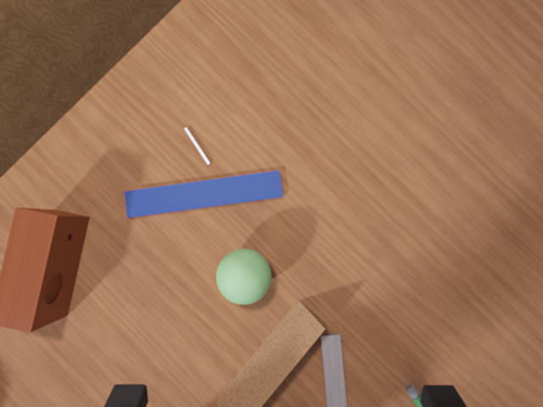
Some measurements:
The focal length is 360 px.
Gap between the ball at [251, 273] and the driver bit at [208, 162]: 102 mm
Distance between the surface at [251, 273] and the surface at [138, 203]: 155 mm
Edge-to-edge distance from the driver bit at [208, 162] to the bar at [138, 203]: 17 mm
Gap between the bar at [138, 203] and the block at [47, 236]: 44 mm
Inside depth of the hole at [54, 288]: 3 mm
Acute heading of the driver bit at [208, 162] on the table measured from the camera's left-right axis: 56°
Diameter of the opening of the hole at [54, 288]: 31 mm
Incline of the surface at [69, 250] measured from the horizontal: 90°
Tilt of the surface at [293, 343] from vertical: 37°
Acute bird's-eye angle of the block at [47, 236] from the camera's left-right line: 79°
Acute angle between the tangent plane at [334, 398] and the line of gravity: 90°
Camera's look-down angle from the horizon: 87°
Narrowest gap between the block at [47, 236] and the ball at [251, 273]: 157 mm
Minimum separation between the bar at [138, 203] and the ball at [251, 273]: 53 mm
